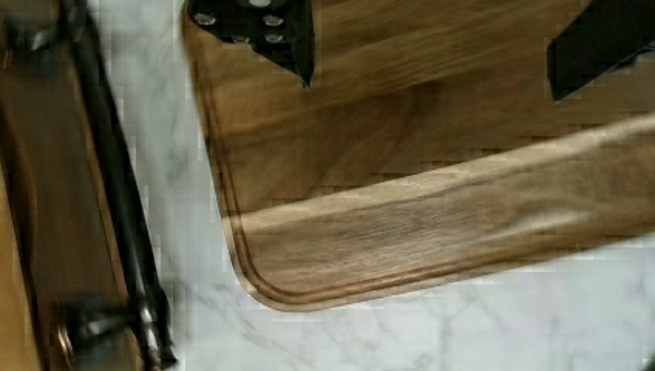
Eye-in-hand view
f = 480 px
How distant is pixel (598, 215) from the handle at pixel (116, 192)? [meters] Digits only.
0.363
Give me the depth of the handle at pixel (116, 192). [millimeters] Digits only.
334
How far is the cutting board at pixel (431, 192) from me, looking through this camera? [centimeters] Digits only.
38.6
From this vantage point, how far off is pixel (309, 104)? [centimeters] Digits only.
40.1
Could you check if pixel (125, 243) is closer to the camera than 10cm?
No
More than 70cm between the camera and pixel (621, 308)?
No
